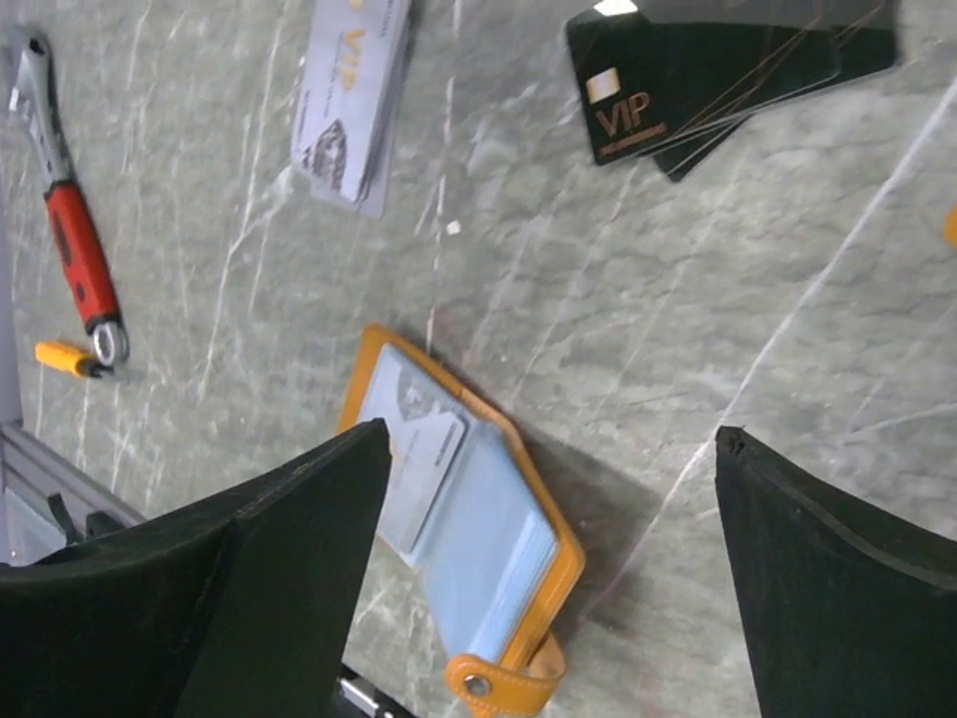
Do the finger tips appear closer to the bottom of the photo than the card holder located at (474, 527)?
No
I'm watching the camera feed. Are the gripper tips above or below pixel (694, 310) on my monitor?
Below
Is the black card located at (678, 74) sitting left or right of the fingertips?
right
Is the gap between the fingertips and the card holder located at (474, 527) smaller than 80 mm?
No
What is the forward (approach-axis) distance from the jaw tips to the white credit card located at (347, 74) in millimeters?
202
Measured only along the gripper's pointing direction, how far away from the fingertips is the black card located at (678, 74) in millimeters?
127
